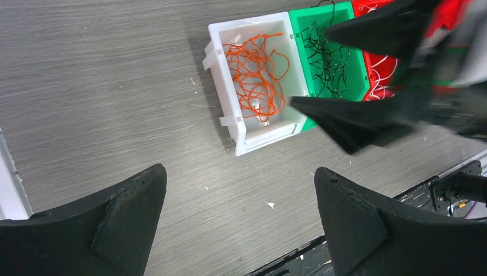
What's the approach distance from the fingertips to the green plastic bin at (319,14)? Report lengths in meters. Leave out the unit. 0.306
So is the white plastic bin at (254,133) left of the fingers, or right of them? right
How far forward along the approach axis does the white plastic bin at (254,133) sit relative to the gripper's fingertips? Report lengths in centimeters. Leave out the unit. 17.2
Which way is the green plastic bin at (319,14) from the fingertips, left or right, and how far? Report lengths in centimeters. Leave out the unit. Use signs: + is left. -11.8
